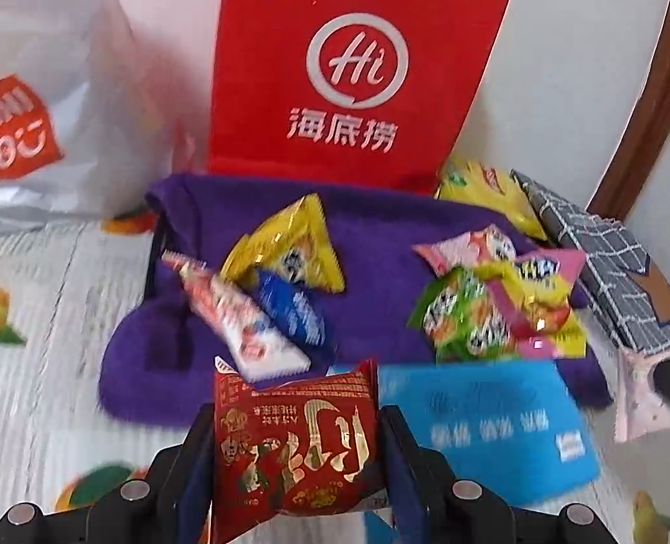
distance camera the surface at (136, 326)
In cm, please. Roughly 19.0 centimeters
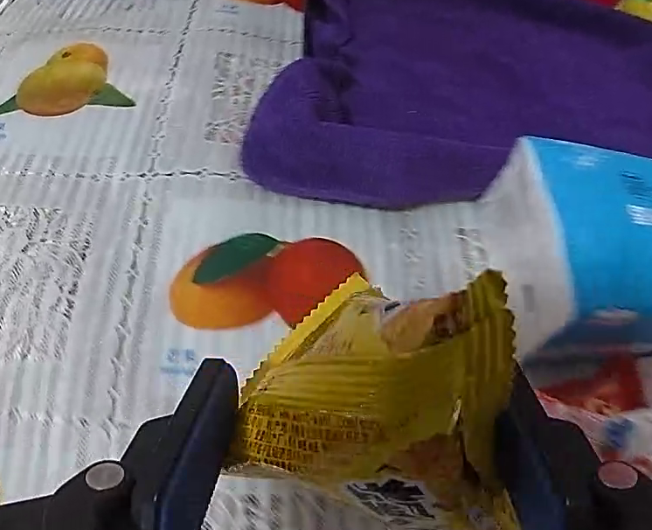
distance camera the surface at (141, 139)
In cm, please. Roughly 25.5 centimeters
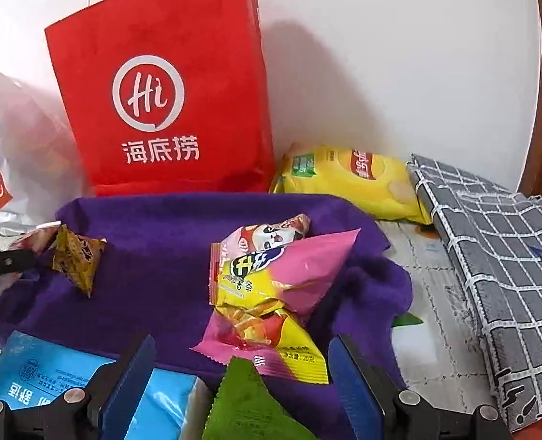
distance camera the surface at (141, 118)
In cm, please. Roughly 27.8 centimeters
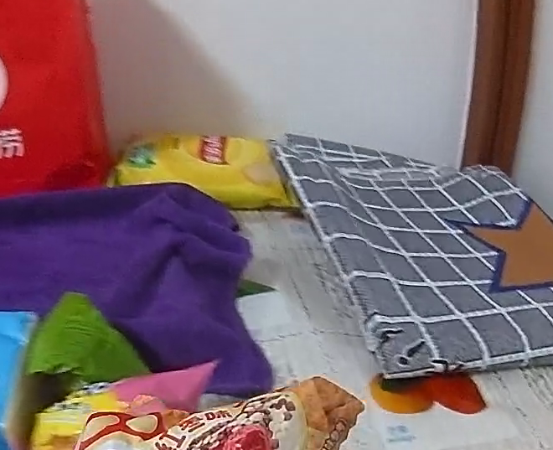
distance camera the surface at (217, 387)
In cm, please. Roughly 28.2 centimeters
